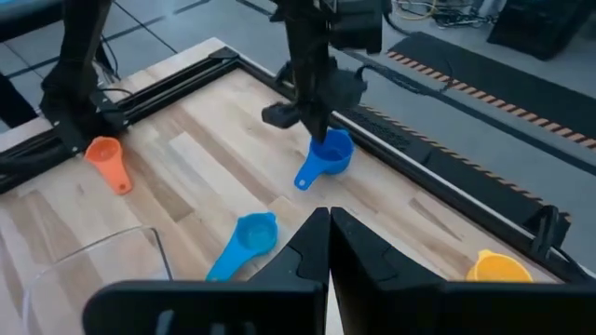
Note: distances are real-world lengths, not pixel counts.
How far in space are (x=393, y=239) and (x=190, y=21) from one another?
2.996 m

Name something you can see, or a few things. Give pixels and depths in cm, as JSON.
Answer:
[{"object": "black frame rail", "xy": [402, 162], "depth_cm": 57.0}]

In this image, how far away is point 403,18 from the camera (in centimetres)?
270.1

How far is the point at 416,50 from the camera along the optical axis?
2.364 meters

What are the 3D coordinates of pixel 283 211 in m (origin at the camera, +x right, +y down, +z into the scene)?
(-0.033, 0.075, 0.527)

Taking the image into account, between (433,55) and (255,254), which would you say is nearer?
(255,254)

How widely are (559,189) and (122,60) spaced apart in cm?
308.2

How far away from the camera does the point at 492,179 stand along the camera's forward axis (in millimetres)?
1563

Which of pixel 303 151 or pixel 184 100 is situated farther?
pixel 184 100

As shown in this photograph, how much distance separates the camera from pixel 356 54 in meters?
2.377

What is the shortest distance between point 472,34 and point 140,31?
2891 mm

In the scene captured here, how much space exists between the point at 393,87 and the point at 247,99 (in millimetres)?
1622

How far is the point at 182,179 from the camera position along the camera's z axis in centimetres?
57.6

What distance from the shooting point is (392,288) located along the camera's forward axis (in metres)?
0.055

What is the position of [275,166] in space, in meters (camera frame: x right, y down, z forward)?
(-0.053, -0.005, 0.590)

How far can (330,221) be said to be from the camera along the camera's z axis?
0.299 feet

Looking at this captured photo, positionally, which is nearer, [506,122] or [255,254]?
[255,254]

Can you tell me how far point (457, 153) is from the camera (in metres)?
1.706
